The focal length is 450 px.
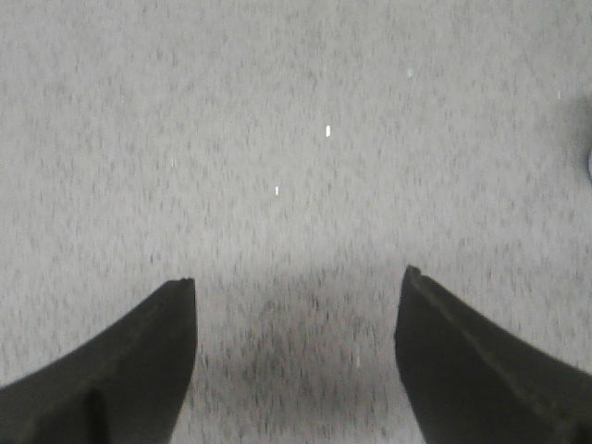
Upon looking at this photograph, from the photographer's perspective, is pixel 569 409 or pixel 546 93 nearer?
pixel 569 409

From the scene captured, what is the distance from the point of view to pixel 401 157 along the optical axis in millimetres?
323

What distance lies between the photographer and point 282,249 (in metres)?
0.295

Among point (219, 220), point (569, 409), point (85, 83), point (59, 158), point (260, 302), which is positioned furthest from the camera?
point (85, 83)

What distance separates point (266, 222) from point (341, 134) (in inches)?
3.44

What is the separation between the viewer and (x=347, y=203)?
0.309 meters

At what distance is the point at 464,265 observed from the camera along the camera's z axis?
28.9cm

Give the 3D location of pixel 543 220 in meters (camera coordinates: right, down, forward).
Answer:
(0.163, 0.013, 0.302)

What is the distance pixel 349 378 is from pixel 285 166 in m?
0.145

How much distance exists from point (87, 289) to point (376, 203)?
0.637ft

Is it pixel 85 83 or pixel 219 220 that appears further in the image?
pixel 85 83

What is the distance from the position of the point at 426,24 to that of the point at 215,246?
0.251m

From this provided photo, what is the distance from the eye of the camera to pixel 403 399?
0.845 feet

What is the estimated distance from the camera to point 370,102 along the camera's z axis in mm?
344

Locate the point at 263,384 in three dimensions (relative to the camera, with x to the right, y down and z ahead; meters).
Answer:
(-0.019, 0.105, 0.261)

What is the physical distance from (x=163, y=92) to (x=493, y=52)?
0.262m

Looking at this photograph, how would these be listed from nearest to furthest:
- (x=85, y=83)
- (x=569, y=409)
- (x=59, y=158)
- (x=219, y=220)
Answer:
(x=569, y=409)
(x=219, y=220)
(x=59, y=158)
(x=85, y=83)

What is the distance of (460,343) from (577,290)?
0.244m

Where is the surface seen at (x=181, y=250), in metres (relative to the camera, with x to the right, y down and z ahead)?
(-0.075, 0.032, 0.295)

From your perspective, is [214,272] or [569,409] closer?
[569,409]

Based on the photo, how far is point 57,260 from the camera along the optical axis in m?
0.293

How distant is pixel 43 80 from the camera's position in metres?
0.355

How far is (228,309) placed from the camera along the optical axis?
279 millimetres
